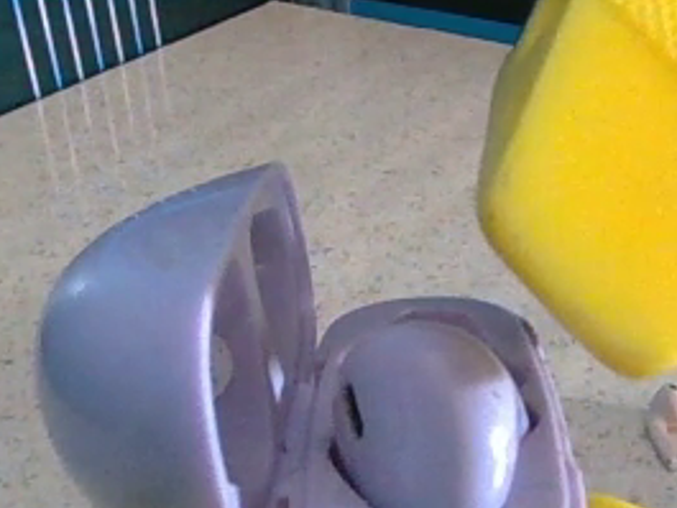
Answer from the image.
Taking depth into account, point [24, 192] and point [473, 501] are 528 mm apart.
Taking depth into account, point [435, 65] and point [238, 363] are 628 mm apart.
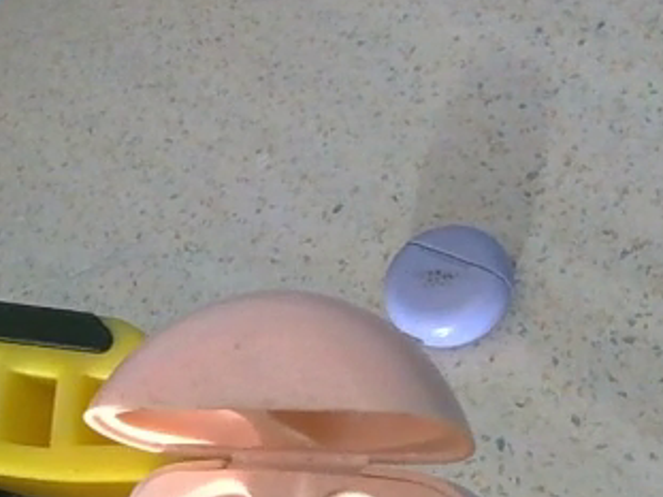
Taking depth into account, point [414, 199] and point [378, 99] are 68 mm apart.
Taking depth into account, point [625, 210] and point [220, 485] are 266 mm apart.
